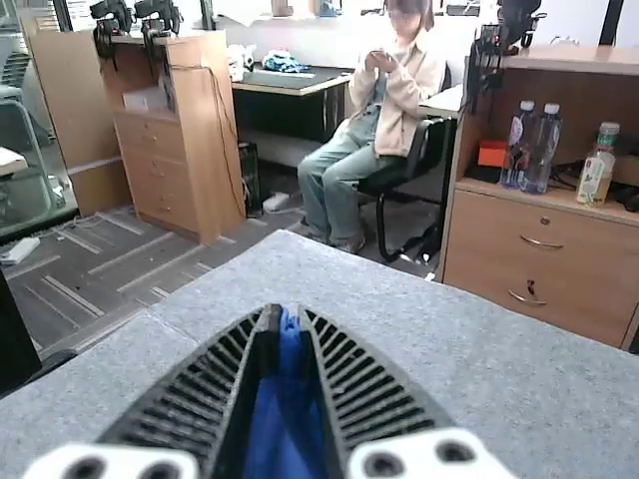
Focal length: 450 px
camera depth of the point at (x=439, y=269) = 5.4 feet.
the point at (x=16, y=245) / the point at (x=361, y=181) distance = 5.8 feet.
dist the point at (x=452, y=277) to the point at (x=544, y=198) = 1.4 feet.
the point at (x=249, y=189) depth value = 8.5 feet.
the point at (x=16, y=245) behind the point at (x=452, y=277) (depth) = 2.2 feet.
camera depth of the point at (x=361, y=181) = 6.3 feet.
